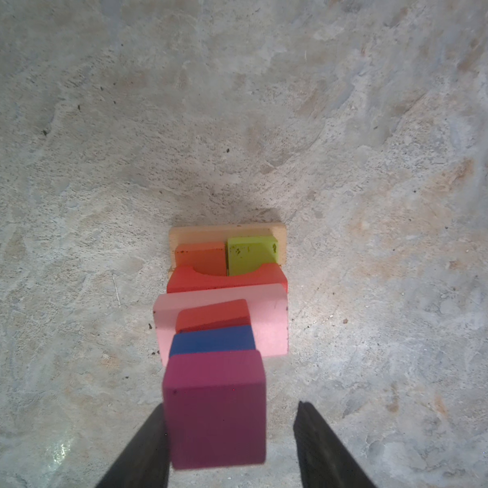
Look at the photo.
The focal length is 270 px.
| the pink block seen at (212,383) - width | 29 millimetres |
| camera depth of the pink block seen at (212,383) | 77 millimetres |
